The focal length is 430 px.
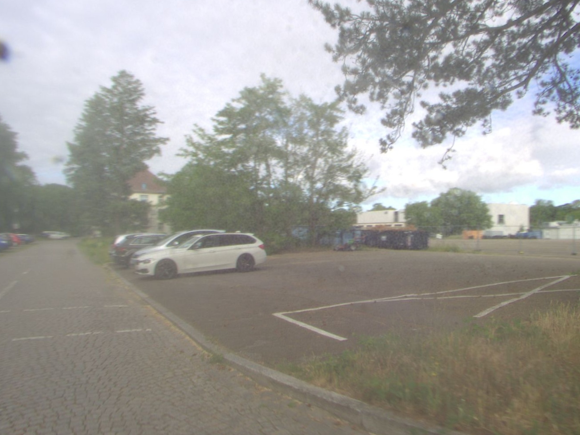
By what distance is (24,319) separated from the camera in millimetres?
8094

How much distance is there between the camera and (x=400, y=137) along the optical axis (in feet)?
40.1

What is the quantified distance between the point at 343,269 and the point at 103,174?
74.5 m

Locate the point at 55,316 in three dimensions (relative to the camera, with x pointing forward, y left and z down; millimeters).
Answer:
(8415, 4312, 1769)

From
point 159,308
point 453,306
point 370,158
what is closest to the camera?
point 453,306

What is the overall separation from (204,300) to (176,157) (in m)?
15.8

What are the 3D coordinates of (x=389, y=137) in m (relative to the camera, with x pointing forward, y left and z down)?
(12.06, -2.81, -2.17)

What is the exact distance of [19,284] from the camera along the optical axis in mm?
13512

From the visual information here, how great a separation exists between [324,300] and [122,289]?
667 cm

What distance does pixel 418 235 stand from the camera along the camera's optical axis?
34736 millimetres

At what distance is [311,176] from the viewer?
94.9ft

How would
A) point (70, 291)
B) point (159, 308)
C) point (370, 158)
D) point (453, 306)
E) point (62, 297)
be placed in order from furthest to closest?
point (370, 158), point (70, 291), point (62, 297), point (159, 308), point (453, 306)

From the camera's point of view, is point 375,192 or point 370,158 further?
point 370,158

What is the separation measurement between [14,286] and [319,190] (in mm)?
17772

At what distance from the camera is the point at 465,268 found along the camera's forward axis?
1478cm

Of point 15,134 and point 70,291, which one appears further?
point 15,134

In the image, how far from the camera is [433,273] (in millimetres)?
13432

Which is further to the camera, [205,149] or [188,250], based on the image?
[205,149]

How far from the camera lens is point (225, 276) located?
14861 mm

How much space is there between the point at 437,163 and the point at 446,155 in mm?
339

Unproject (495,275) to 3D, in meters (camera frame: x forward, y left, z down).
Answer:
(12.42, -6.10, 1.66)

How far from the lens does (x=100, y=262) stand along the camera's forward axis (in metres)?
23.9

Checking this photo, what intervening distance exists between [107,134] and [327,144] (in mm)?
66958
